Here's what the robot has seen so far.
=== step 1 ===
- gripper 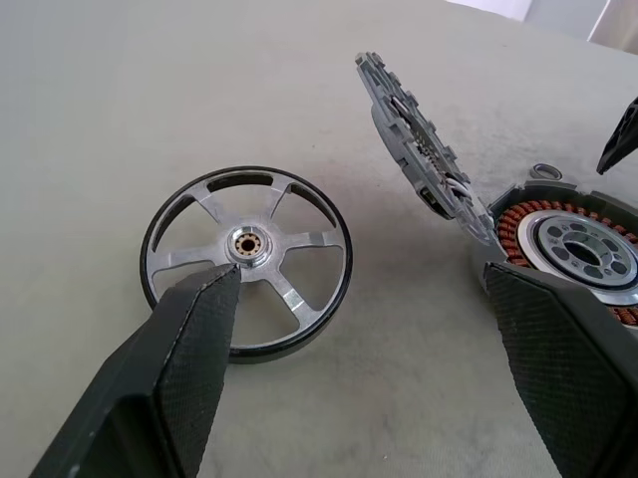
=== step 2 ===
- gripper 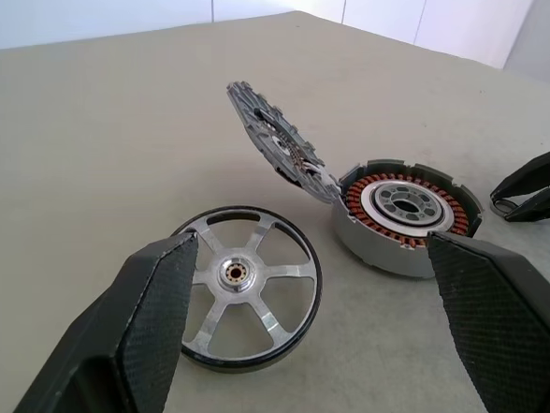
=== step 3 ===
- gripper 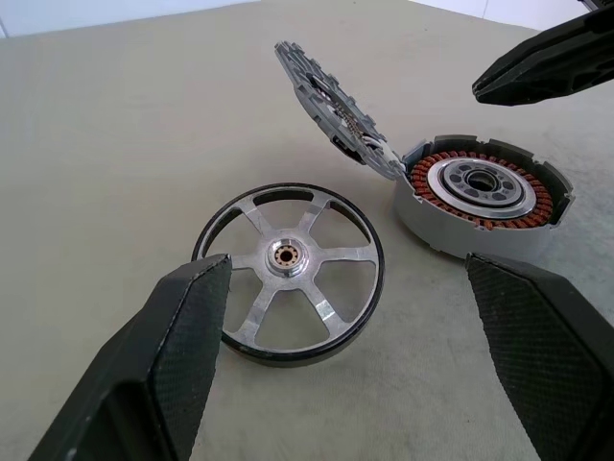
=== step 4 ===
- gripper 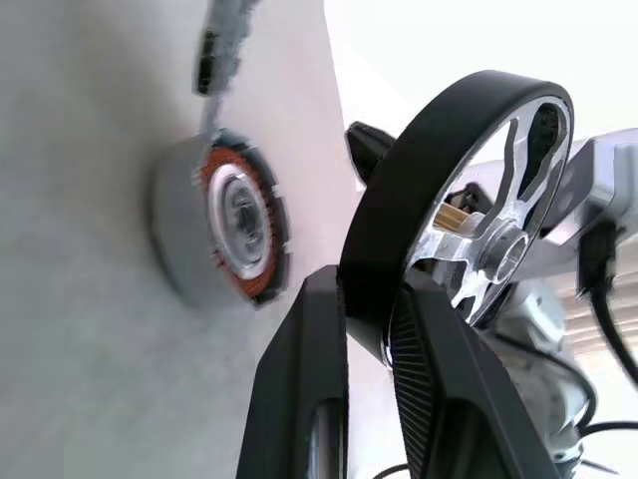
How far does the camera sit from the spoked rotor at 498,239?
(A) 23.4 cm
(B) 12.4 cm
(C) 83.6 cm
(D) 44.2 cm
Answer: B
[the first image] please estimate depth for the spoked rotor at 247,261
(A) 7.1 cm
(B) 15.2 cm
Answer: B
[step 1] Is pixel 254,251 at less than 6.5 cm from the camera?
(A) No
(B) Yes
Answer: A
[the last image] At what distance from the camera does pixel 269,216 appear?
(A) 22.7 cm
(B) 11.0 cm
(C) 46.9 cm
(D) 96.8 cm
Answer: A
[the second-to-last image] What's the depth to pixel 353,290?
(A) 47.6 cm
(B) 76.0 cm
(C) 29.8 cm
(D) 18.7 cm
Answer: D
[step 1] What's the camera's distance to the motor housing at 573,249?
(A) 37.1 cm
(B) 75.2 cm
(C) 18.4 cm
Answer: C
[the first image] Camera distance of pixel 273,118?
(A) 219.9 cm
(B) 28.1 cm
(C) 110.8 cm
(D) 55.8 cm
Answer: B
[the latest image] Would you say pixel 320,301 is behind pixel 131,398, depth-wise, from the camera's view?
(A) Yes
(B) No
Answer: B
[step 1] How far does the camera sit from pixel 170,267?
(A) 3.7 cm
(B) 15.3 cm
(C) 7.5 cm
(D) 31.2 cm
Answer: B
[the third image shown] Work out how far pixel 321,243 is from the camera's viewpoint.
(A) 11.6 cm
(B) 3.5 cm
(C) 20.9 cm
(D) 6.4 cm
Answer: C
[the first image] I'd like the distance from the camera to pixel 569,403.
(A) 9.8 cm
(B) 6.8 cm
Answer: B
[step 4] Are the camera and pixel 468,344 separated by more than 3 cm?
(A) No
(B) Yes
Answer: B
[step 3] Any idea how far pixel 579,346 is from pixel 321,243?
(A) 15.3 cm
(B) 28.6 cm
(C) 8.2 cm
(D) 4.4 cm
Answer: A
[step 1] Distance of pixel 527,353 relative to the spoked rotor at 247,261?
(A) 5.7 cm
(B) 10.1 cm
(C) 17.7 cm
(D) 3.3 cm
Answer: B
